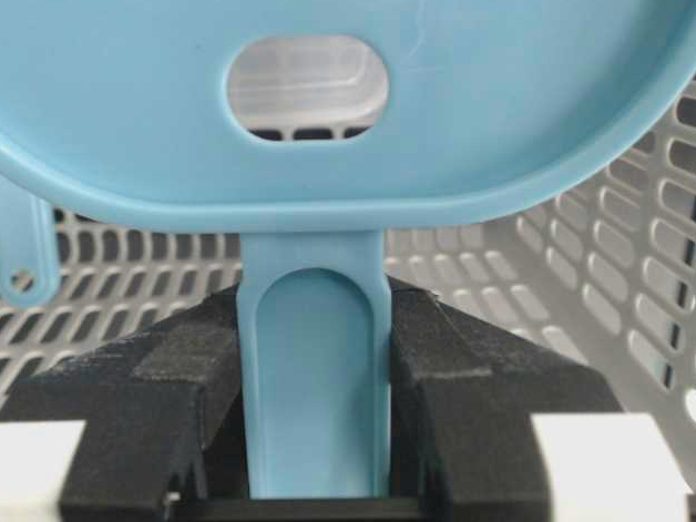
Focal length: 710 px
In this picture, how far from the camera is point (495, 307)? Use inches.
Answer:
It's 14 in away.
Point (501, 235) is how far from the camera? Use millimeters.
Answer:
Depth: 408 mm.
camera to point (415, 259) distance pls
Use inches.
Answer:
Somewhere near 16 in.
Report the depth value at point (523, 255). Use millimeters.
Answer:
I'd say 388 mm.
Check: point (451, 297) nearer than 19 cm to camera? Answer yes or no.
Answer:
No
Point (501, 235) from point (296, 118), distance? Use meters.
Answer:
The distance is about 0.14 m.
